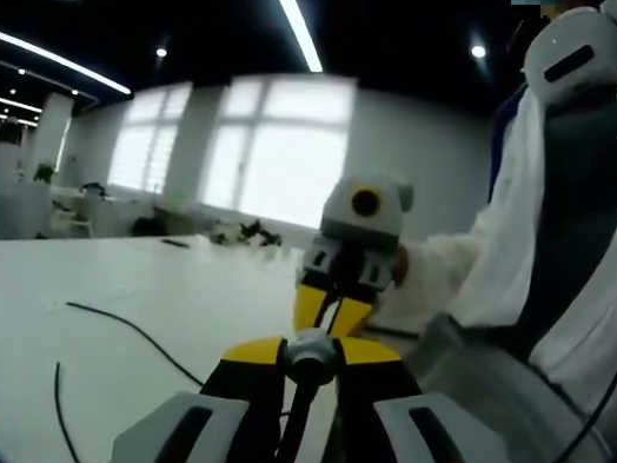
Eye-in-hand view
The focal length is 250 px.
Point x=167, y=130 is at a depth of 284 cm.
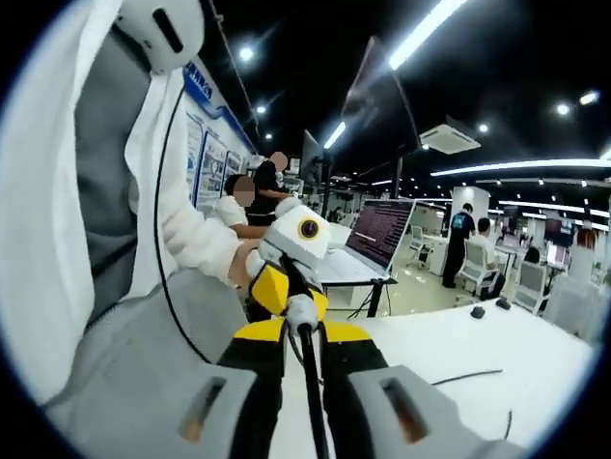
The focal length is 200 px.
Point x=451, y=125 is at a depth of 203 cm.
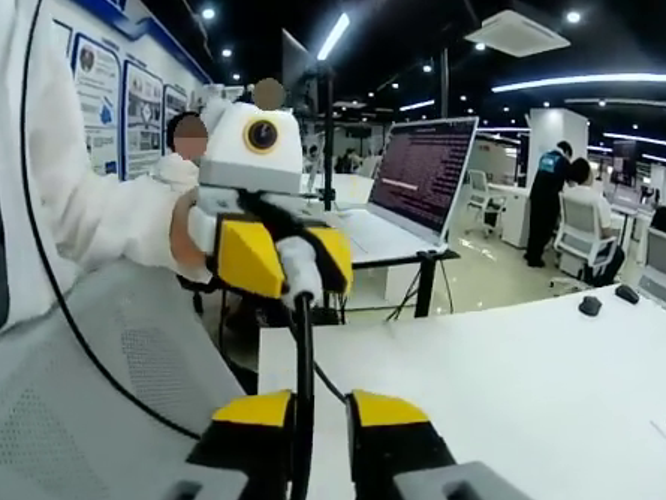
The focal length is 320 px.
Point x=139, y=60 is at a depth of 207 cm.
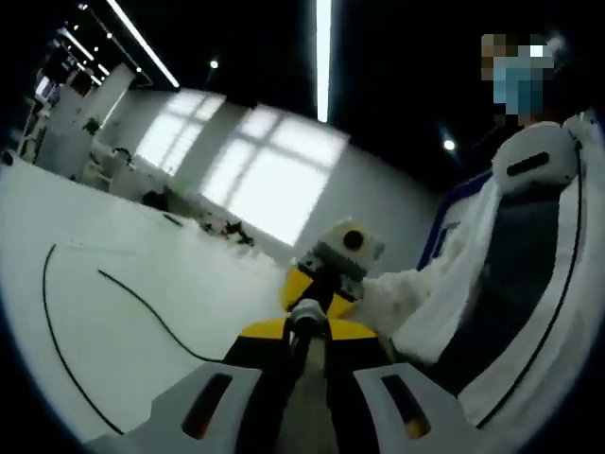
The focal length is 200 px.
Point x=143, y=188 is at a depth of 131 cm.
